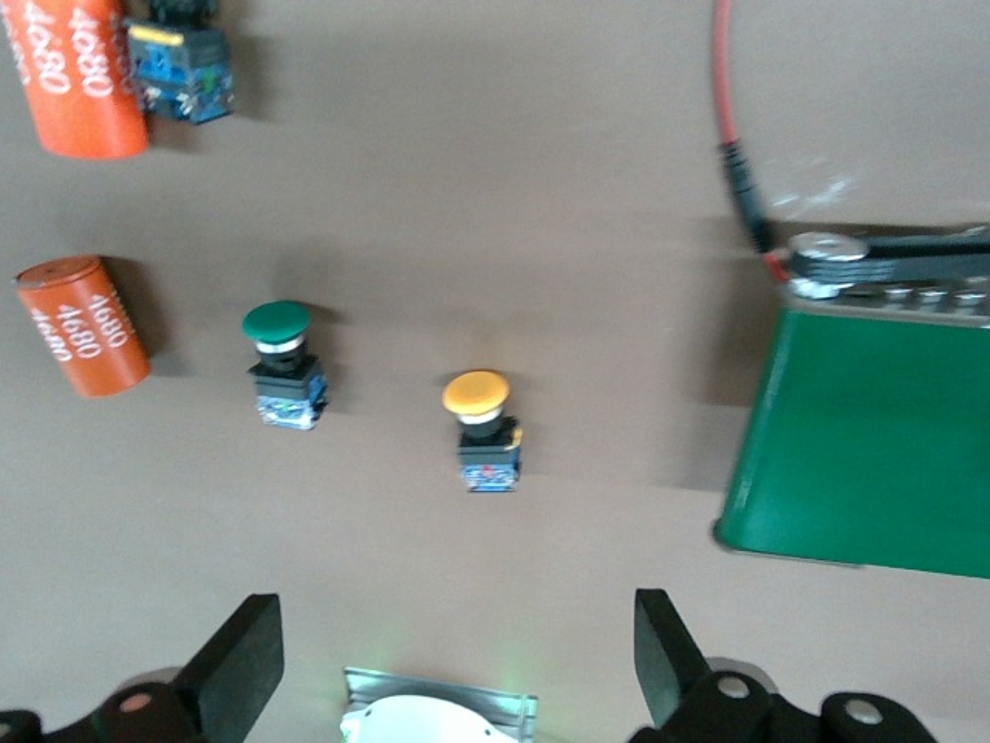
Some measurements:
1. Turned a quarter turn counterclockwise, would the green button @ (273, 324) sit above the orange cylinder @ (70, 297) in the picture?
Yes
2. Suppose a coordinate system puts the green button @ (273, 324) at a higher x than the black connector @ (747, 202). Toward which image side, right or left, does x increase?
Left
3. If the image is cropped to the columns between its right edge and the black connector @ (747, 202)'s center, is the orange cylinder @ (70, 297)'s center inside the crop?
No
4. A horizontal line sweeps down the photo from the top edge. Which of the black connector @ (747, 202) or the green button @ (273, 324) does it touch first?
The black connector
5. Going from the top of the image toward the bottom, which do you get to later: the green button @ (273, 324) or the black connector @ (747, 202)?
The green button
